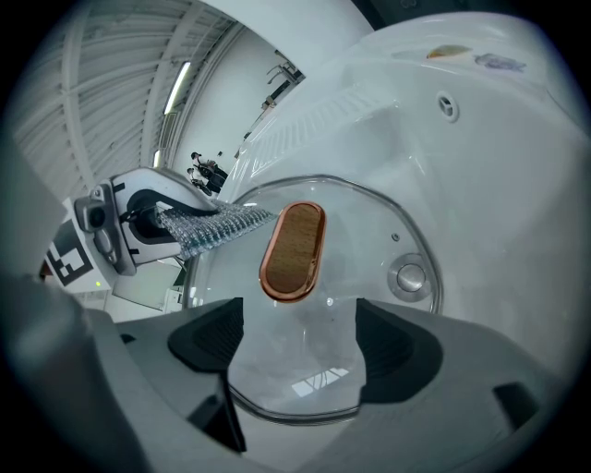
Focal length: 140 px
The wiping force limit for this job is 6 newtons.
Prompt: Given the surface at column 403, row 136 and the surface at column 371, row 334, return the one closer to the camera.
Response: surface at column 371, row 334

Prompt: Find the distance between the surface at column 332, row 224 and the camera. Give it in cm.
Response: 23.1

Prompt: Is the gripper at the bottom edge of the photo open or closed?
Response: The gripper is open, with a gap between its two fingers.

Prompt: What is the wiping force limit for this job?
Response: 6 newtons

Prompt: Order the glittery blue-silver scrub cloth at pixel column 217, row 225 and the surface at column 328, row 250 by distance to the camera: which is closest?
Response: glittery blue-silver scrub cloth at pixel column 217, row 225

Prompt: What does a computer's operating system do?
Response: It manages the computer's hardware and lets other programs run.

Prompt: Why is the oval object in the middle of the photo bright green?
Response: It isn't green; it's coppery brown.

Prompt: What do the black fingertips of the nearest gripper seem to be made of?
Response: They seem to be made of rubber or a soft plastic.

